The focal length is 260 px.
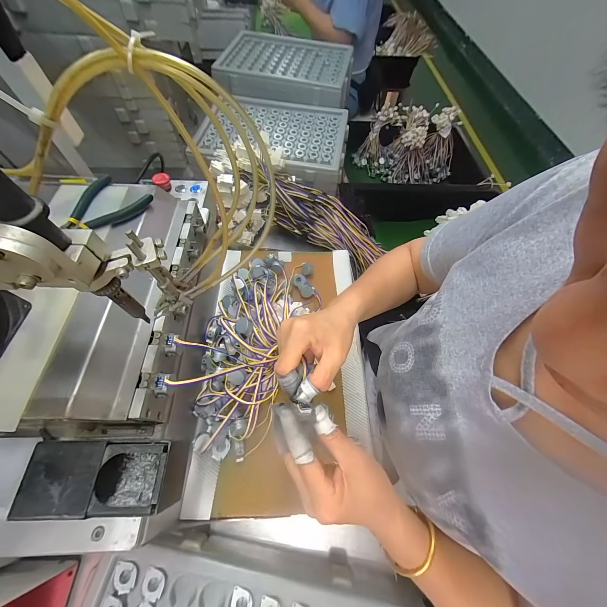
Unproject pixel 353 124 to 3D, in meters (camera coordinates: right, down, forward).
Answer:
(0.215, -0.778, 1.125)

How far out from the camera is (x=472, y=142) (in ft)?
3.726

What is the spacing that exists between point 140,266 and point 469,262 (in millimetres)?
273

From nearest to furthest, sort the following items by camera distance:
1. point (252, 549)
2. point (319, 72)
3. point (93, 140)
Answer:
1. point (252, 549)
2. point (93, 140)
3. point (319, 72)

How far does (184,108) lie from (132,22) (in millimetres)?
301

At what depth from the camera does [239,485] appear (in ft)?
1.168

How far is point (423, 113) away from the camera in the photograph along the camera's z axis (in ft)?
3.717

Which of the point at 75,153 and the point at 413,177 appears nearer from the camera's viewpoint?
the point at 75,153

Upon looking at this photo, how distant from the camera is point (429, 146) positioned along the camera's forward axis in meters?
1.094

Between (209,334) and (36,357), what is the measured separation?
0.200 metres

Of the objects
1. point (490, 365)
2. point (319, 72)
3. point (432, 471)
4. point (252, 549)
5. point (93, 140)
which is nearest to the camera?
point (490, 365)

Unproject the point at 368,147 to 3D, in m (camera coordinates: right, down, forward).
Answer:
(0.292, -0.700, 1.166)

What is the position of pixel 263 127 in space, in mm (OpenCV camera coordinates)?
(-117, -514, 758)

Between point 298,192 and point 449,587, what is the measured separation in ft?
1.973

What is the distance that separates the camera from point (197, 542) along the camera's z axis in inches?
13.09

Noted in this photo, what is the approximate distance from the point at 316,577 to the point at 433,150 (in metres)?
1.378

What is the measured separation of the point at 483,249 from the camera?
23.2 cm

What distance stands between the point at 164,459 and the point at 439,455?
236mm

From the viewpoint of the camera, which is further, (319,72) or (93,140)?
(319,72)

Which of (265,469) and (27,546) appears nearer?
(27,546)

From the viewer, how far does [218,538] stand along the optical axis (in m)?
0.378

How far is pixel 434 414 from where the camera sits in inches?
9.05

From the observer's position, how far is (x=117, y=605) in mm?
303
